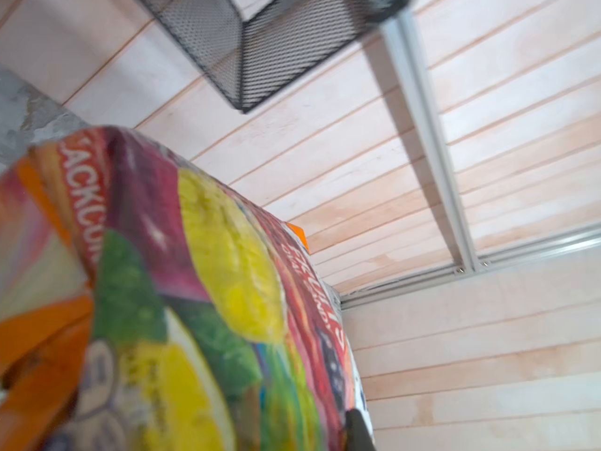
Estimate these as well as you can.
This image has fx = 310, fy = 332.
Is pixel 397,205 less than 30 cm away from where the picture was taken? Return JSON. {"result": false}
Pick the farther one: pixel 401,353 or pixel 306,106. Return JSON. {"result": "pixel 401,353"}
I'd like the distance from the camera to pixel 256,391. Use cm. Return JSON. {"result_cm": 6.2}
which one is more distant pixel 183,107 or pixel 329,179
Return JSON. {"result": "pixel 329,179"}
